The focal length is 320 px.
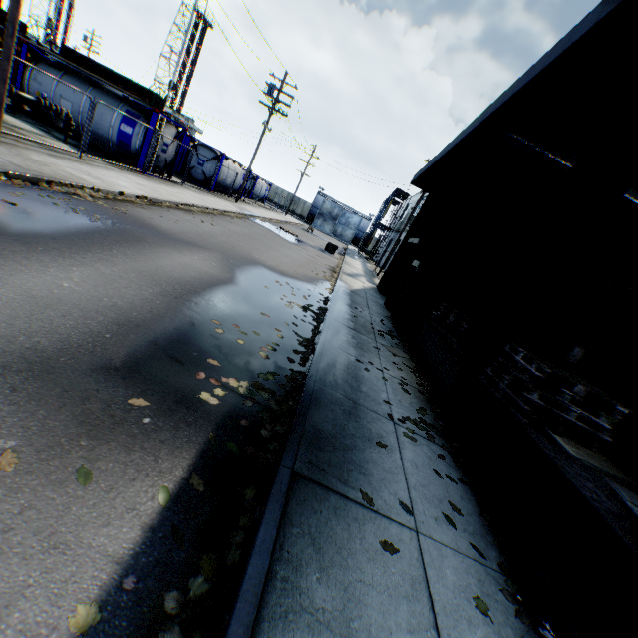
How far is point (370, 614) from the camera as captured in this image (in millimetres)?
2191

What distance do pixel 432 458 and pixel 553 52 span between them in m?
6.15

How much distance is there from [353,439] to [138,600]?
258 centimetres

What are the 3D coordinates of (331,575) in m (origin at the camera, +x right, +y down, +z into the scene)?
(0.09, 1.86, 2.31)

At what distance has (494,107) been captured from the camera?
6535 mm

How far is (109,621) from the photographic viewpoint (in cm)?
173

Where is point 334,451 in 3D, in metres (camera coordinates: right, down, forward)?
(0.17, 1.48, 3.59)

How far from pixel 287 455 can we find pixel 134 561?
4.80ft

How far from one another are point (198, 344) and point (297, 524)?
2.92 metres

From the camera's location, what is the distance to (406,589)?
8.15ft

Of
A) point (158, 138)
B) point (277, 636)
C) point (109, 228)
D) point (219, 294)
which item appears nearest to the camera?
point (277, 636)

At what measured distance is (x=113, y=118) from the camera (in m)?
15.4

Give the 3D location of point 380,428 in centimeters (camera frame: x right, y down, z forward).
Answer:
(87, 155, 452)

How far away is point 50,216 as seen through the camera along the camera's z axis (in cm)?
628

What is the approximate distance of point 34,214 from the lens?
6016 millimetres

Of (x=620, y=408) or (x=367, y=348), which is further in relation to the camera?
(x=367, y=348)

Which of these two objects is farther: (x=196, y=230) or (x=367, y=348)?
(x=196, y=230)

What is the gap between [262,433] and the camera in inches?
141

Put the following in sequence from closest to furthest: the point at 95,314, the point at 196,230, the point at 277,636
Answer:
the point at 277,636
the point at 95,314
the point at 196,230

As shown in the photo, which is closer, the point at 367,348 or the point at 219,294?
the point at 219,294

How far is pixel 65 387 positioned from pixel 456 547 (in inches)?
158

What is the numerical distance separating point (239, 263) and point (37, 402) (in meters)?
7.65

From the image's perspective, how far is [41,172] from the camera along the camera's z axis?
313 inches
